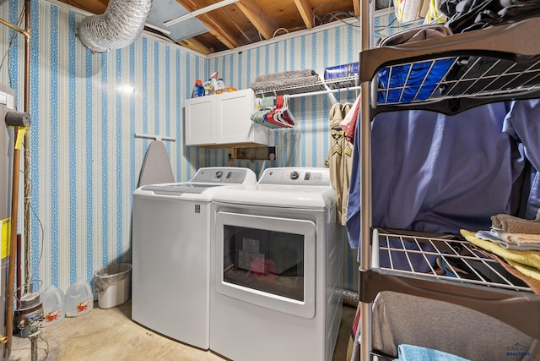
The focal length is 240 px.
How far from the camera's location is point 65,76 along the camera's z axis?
1.88 meters

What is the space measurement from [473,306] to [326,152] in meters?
1.85

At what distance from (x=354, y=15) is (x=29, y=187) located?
279 cm

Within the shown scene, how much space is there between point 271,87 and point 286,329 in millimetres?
1790

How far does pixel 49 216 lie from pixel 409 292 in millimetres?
2362

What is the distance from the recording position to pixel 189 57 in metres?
2.74

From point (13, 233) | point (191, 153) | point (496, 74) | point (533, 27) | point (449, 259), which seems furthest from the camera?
point (191, 153)

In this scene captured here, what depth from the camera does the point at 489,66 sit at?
0.61 meters

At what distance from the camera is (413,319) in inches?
29.4

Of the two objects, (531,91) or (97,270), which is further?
(97,270)

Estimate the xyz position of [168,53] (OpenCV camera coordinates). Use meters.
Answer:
(-1.08, -1.34, 2.54)

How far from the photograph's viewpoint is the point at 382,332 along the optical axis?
2.47 feet

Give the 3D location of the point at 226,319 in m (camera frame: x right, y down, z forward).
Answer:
(-0.27, 0.87, 1.50)

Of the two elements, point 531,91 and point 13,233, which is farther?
point 13,233

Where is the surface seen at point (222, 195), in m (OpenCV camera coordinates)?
(-0.30, 0.10, 1.51)

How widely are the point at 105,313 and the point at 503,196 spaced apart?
2578 mm

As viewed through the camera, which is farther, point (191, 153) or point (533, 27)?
point (191, 153)

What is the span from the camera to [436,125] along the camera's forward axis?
30.3 inches

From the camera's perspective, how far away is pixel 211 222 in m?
1.54

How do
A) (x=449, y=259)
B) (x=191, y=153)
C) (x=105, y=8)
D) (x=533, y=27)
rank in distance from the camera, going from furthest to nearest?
1. (x=191, y=153)
2. (x=105, y=8)
3. (x=449, y=259)
4. (x=533, y=27)

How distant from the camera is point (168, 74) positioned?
2547mm

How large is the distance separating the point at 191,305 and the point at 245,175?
1.07m

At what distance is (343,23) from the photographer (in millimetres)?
2121
